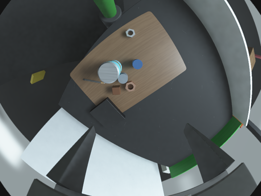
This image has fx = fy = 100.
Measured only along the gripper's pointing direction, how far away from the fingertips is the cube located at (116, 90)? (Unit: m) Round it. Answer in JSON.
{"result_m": 0.28}
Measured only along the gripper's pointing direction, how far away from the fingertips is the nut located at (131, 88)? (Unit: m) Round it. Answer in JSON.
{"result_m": 0.31}
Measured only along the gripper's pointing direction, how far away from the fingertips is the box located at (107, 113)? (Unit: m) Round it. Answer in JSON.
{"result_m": 0.29}
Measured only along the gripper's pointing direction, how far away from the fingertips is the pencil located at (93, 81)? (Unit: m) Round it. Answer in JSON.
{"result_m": 0.31}
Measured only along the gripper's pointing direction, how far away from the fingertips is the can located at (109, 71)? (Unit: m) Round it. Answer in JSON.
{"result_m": 0.19}
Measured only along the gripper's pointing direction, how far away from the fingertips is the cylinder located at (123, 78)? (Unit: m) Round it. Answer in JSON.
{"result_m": 0.28}
